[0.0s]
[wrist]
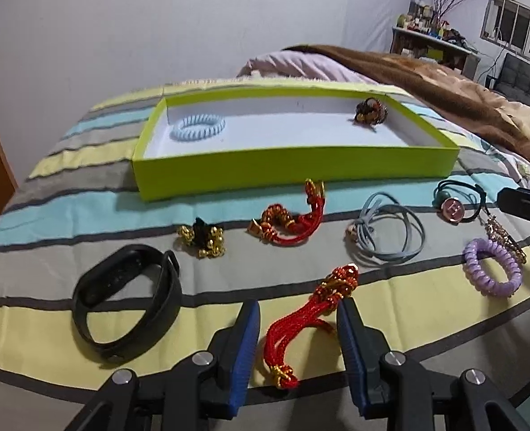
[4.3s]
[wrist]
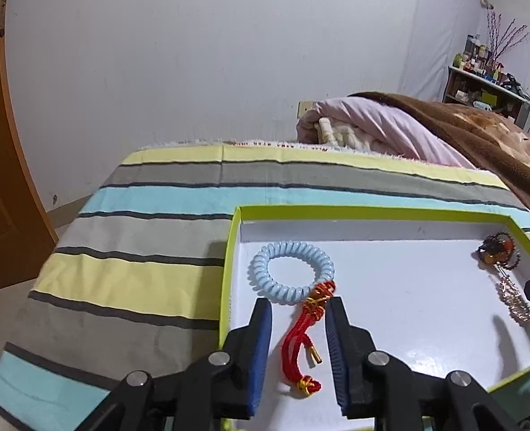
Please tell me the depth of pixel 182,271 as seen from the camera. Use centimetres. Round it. 19 centimeters
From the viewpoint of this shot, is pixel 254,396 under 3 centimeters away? No
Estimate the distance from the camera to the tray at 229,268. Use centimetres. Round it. 16 centimeters
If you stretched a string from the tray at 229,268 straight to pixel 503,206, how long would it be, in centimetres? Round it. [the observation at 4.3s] 37 centimeters
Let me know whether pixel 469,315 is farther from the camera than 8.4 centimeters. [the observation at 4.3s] Yes
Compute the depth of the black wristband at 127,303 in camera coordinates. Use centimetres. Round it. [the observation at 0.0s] 13 centimeters
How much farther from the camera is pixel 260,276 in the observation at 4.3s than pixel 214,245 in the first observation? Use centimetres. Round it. 3 centimeters
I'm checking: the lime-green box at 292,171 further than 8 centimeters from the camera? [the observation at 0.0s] Yes
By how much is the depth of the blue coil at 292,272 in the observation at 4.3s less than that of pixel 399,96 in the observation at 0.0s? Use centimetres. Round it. 23 centimeters
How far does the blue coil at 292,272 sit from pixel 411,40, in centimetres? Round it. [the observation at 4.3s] 193 centimeters
